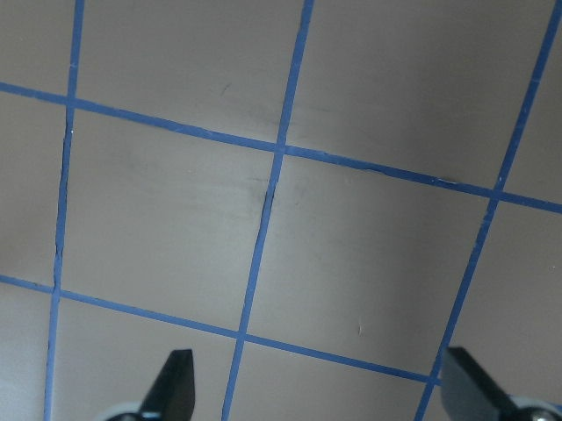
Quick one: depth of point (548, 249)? 45.2 cm
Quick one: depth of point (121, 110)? 45.6 cm
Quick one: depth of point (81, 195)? 48.3 cm
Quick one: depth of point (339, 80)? 43.0 cm
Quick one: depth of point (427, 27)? 41.2 cm
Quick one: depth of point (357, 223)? 46.4 cm
